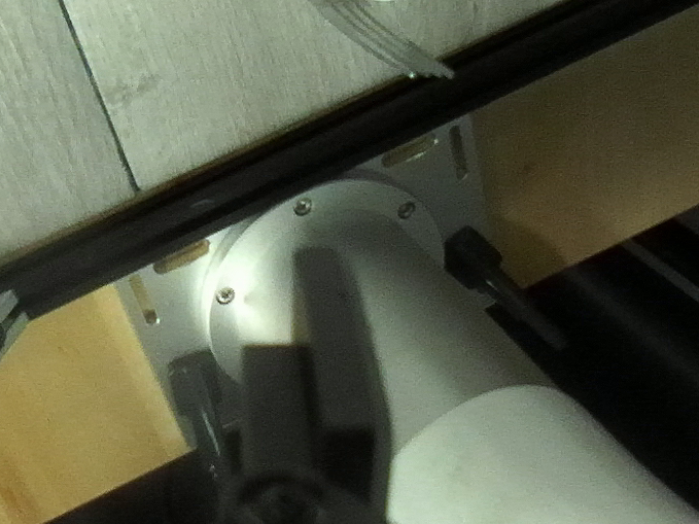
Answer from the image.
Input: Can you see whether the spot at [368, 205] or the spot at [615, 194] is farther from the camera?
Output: the spot at [615, 194]
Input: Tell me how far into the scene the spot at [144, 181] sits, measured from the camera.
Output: around 19.0 inches
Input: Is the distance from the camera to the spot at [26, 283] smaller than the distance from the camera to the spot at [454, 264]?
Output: yes
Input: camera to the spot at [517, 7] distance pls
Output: around 20.6 inches
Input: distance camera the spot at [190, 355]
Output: around 21.2 inches
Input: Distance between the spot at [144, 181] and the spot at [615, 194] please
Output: around 10.4 inches
